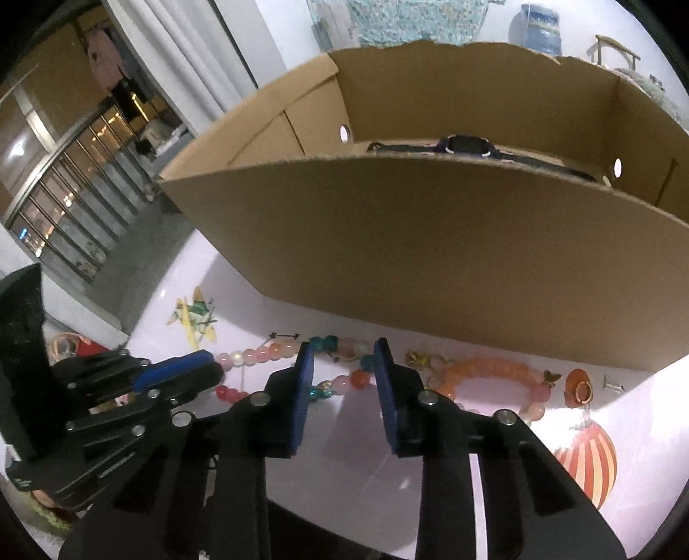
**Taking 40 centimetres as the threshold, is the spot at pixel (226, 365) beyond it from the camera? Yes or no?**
No

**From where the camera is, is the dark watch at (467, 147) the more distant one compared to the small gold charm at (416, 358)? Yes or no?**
Yes

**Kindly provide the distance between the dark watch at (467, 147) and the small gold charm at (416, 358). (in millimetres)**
About 194 millimetres

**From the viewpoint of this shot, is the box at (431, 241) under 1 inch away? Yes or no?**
No

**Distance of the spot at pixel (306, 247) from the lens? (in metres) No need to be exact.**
About 0.11 metres

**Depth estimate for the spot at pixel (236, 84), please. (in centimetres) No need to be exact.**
About 118 centimetres

